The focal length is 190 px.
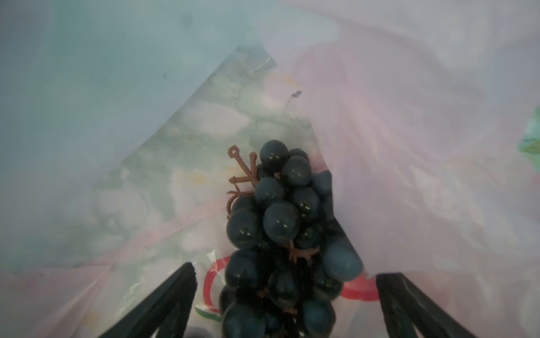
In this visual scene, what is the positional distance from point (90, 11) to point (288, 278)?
9.57 inches

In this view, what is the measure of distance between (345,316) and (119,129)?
21.2 cm

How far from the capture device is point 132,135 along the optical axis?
0.146m

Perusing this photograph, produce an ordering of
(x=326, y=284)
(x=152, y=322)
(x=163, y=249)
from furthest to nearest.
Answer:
(x=163, y=249), (x=326, y=284), (x=152, y=322)

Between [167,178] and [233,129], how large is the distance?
0.061 m

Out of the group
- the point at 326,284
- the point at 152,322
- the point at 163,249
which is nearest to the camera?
the point at 152,322

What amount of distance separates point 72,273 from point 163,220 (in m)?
0.074

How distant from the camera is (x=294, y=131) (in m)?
0.144

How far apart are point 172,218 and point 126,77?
0.111 meters

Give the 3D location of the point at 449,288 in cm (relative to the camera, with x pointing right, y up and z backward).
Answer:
(11.8, -8.1, -13.3)

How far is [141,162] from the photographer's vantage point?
14.4 cm

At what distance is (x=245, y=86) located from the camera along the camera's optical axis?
0.485 feet

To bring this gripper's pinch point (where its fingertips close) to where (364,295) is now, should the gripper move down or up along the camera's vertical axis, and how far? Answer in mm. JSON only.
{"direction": "down", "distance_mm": 35}

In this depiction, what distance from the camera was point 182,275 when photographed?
8.5 cm

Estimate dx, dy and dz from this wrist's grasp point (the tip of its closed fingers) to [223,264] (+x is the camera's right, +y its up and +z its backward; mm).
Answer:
(-42, -16, -41)

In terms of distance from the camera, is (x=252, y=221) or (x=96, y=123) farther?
(x=96, y=123)

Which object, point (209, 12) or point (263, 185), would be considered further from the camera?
point (209, 12)

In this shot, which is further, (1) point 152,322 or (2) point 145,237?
(2) point 145,237

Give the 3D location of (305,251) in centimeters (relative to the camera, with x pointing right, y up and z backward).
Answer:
(1.3, -4.1, -9.6)

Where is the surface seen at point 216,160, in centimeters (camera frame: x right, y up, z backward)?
(-4.8, 0.3, -14.3)

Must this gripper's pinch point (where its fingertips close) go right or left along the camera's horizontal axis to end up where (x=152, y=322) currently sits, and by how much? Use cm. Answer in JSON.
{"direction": "left", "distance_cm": 4.8}

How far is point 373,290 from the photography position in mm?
134

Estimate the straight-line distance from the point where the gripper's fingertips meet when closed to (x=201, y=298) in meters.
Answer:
0.078

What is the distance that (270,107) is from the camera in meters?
0.146

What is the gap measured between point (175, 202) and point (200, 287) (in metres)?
0.060

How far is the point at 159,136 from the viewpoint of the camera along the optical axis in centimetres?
14.5

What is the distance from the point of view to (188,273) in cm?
9.0
